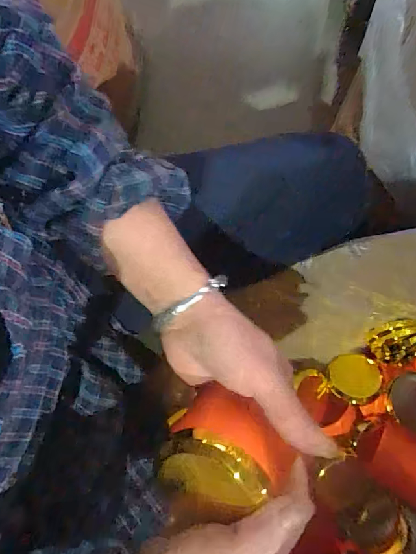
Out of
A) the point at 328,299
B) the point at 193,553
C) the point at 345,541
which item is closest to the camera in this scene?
the point at 193,553

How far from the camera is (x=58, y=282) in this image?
1.141ft

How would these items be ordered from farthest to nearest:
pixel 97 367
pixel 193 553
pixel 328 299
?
pixel 328 299 → pixel 97 367 → pixel 193 553

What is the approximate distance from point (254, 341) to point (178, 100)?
4.399 ft

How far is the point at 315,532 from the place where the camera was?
1.804 feet

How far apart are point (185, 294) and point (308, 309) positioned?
0.260 metres

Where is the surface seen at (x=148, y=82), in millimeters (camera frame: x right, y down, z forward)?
(-210, -694, 1369)

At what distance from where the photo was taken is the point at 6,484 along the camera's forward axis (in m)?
0.297

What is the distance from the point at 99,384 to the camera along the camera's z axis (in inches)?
15.48

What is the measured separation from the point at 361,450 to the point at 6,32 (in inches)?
24.69

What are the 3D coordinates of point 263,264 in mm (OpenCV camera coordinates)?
(57, -13, 396)

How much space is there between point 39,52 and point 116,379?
0.297 m

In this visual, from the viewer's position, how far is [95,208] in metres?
0.260

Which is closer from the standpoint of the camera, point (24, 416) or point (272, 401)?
point (272, 401)

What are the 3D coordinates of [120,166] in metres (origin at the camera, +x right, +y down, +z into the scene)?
(-0.061, -0.077, 0.268)

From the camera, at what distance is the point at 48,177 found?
0.271 metres

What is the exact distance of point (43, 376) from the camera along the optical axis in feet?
1.070

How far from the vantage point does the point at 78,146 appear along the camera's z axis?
0.843 feet

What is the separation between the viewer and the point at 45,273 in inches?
13.45

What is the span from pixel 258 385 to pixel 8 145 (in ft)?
0.736

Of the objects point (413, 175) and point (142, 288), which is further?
point (413, 175)

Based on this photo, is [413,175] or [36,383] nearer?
[36,383]

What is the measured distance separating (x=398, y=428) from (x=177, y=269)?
1.611 feet
